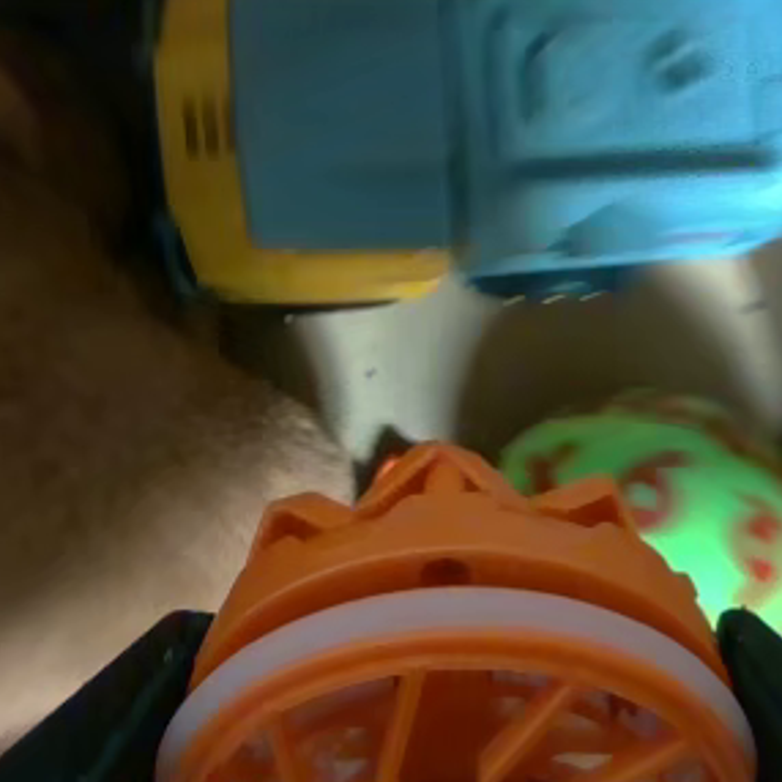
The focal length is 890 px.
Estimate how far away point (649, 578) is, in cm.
7.6
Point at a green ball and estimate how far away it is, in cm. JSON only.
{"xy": [725, 509], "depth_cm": 13.7}
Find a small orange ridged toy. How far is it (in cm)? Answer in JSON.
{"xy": [457, 687], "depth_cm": 7.0}
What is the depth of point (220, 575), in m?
0.135
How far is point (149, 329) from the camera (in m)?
0.133
